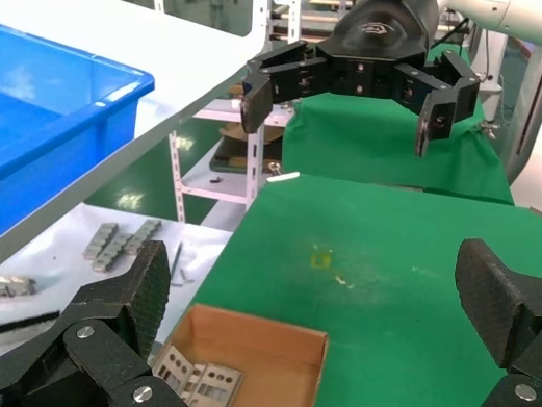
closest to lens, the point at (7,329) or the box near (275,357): The box near (275,357).
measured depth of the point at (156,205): 213 centimeters.
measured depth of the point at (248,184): 93 centimeters.
